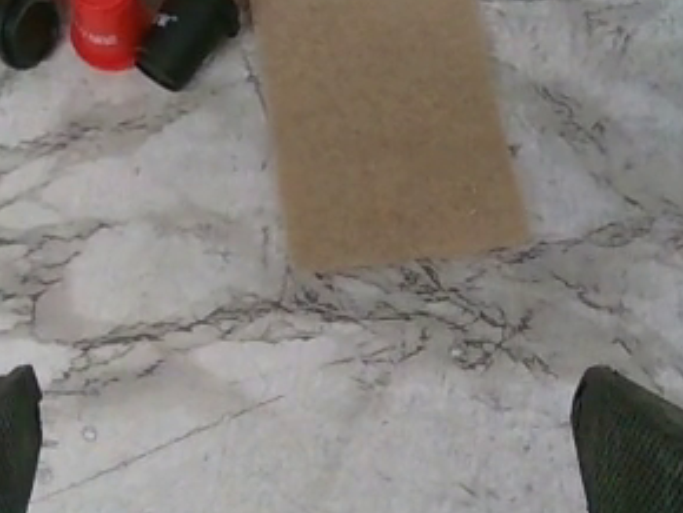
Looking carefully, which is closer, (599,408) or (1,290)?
(599,408)

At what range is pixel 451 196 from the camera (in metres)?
0.386

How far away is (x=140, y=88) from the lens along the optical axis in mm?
404

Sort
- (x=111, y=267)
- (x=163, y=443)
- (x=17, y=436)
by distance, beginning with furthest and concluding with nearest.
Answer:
(x=111, y=267)
(x=163, y=443)
(x=17, y=436)

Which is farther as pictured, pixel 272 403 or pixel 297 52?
pixel 297 52

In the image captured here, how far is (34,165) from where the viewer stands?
38.8 centimetres

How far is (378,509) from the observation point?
1.134ft

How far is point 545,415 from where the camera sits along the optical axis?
36.2 centimetres

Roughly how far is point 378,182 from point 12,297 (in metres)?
0.155

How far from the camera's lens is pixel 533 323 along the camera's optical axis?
376mm

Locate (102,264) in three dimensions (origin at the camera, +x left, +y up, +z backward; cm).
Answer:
(9.7, -0.4, -37.4)

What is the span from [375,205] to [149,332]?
4.13 inches

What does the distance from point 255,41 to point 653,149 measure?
180 millimetres

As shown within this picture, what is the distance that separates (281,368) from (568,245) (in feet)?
0.428

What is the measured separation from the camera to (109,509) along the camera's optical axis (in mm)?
340

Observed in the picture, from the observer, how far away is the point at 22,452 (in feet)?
0.457

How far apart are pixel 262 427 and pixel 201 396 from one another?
1.05 inches

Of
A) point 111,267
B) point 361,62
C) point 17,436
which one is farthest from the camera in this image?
point 361,62

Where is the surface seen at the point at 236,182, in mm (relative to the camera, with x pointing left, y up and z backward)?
(44, 31, -391)

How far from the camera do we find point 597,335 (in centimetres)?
37.6

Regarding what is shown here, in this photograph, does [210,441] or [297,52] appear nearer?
[210,441]

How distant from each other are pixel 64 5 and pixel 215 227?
0.411 ft

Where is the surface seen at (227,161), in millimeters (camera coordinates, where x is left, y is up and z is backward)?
(49, 40, -394)
